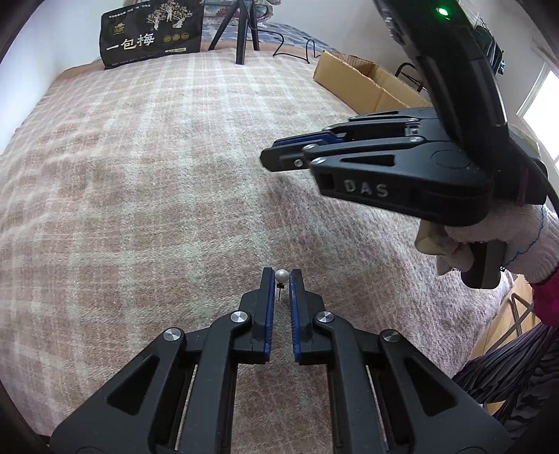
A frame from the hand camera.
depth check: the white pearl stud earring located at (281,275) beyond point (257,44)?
no
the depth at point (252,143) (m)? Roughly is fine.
approx. 0.19 m
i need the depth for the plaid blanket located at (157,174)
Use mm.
approx. 152 mm
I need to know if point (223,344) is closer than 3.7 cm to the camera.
no
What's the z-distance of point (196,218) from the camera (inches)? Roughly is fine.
approx. 6 in
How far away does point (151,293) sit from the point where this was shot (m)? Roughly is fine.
approx. 0.11 m
